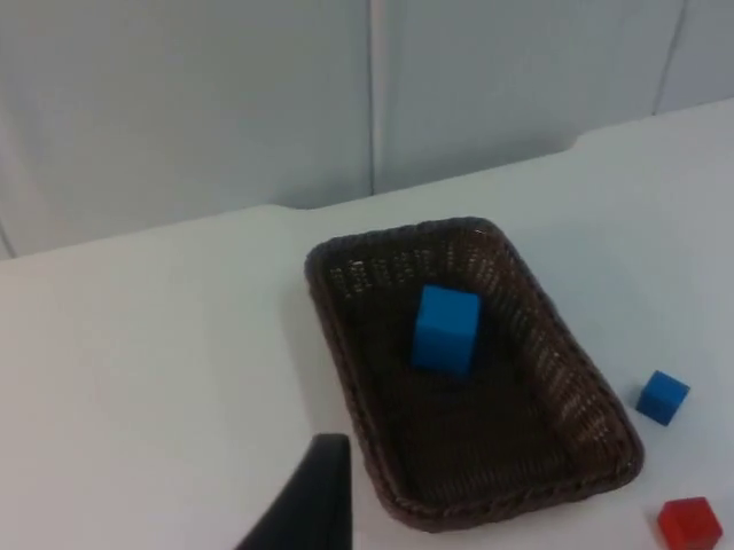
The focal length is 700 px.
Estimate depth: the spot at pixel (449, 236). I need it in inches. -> 26.3 in
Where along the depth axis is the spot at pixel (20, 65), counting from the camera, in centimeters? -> 60.9 cm
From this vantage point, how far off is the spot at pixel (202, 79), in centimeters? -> 67.6 cm
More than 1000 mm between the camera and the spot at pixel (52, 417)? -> No
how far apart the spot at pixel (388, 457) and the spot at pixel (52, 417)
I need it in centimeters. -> 29.3 cm
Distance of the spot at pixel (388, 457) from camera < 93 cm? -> Yes
